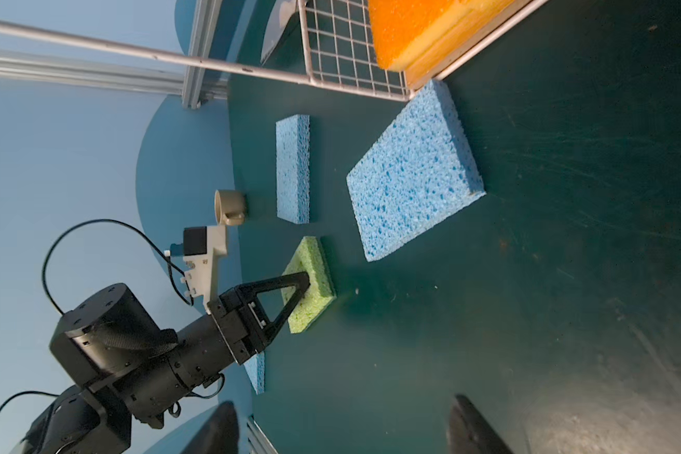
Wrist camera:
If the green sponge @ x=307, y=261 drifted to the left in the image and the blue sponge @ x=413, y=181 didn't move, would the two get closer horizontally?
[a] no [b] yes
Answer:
[a] no
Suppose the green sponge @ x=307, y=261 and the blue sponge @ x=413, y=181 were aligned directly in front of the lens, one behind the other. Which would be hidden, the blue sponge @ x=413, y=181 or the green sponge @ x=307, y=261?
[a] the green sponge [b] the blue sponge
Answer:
[a] the green sponge
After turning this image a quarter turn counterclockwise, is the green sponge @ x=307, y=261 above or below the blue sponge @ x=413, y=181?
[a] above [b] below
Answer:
[b] below
